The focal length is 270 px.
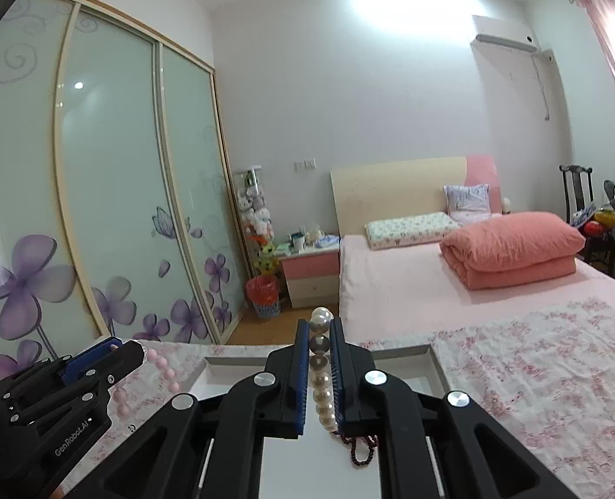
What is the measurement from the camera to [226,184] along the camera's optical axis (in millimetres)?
2220

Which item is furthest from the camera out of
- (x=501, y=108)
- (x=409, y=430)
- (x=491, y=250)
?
(x=501, y=108)

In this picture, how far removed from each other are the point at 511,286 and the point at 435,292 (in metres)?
0.377

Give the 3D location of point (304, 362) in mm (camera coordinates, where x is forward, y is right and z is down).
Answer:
(90, -1, 40)

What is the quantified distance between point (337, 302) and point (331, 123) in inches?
57.29

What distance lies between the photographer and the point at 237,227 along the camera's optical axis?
2.323m

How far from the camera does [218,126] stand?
2.123 meters

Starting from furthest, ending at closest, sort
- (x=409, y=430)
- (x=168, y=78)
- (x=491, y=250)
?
(x=168, y=78) → (x=491, y=250) → (x=409, y=430)

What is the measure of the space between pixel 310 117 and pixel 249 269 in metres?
1.463

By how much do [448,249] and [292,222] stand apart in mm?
1349

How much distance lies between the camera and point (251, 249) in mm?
2293

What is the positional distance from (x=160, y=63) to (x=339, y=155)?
1.575 meters

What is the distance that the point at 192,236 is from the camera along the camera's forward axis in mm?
1649

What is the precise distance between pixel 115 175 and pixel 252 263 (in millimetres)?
1572

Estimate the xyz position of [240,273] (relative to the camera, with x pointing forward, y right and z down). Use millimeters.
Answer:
(2274, -585, 208)

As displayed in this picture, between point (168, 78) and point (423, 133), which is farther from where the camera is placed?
point (423, 133)

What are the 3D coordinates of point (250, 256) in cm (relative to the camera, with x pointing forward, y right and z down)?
(233.7, -50.6, 6.3)

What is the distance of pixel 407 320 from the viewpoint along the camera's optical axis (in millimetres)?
935

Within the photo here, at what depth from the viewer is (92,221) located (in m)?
0.879

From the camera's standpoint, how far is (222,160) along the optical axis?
217.9 centimetres

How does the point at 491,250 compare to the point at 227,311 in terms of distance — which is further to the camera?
the point at 227,311

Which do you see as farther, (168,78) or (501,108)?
(501,108)

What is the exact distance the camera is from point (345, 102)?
1982 millimetres
